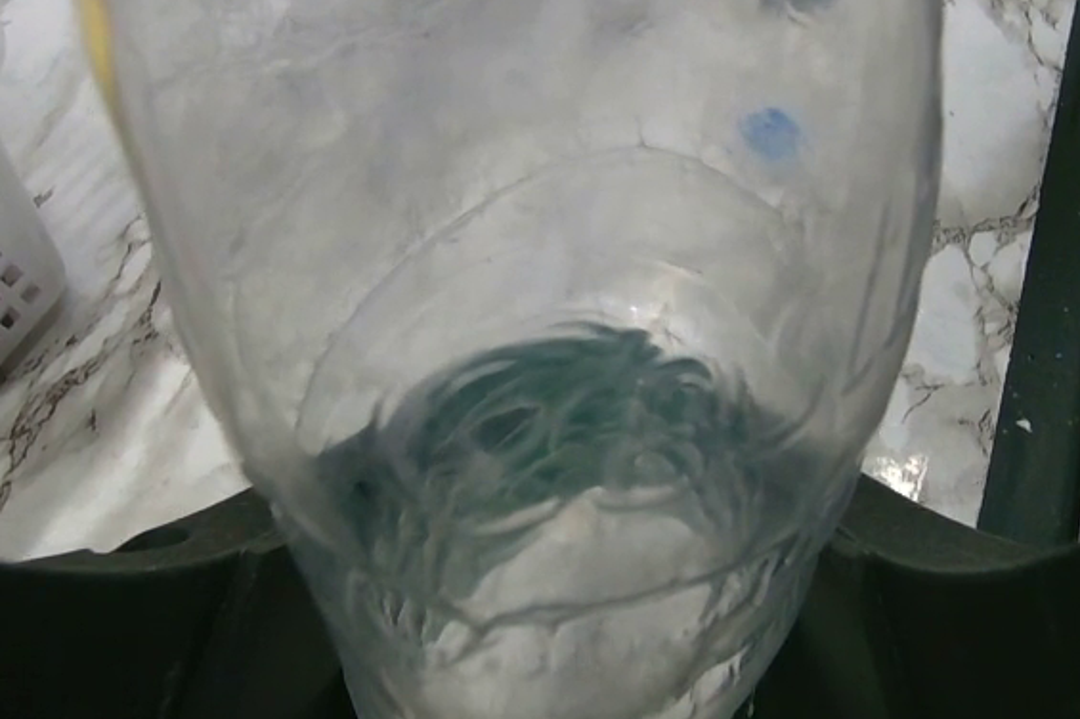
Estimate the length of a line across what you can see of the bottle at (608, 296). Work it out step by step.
Actual size ~ 27.9 cm
Edge pixels: (171, 296), (914, 296)
Size in the image = 914 - 171 = 743 px
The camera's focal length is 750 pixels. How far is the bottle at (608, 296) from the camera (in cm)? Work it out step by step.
Depth = focal length * actual size / size in the image = 750 * 27.9 / 743 = 28.2 cm
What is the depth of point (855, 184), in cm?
30.4
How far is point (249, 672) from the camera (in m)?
0.068
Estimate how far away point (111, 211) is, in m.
0.302
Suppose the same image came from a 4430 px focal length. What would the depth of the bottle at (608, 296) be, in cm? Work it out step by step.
Depth = focal length * actual size / size in the image = 4430 * 27.9 / 743 = 166.3 cm
